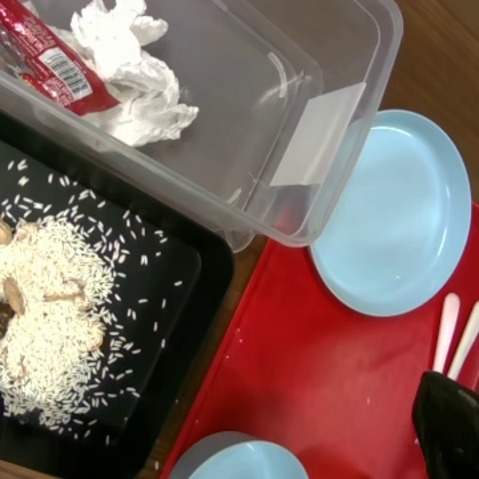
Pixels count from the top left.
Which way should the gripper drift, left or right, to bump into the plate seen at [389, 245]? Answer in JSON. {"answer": "right"}
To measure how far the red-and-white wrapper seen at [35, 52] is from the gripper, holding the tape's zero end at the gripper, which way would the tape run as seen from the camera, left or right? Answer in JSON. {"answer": "left"}
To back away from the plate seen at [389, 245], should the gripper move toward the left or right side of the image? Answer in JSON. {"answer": "left"}
